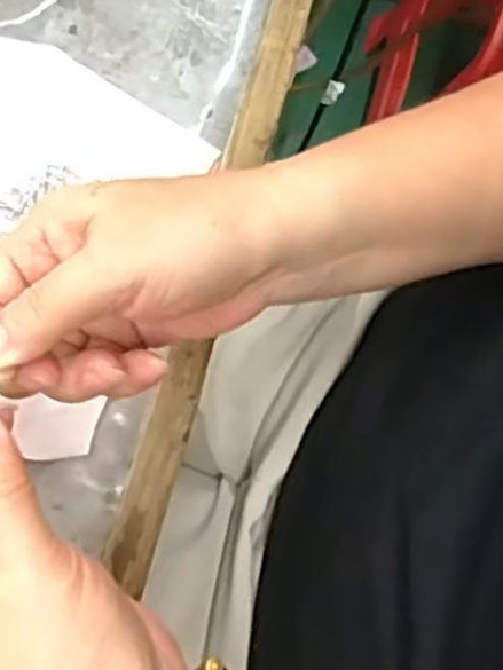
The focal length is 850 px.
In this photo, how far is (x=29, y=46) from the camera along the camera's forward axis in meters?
0.380

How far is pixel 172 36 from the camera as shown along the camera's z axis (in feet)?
1.295

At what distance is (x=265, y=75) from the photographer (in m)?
0.371

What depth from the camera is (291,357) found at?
442 millimetres

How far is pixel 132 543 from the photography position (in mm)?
340

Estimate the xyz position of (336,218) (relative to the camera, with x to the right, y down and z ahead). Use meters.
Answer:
(0.028, -0.041, 0.292)

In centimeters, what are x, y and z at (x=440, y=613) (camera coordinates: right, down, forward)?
(5.8, 8.4, 30.4)

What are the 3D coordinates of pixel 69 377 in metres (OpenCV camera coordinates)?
(-0.061, 0.013, 0.287)

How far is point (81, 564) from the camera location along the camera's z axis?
25.2cm

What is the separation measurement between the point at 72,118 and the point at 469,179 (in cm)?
17.9

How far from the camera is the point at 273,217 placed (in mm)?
282

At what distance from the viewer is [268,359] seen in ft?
1.463

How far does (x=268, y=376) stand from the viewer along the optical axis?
0.447m
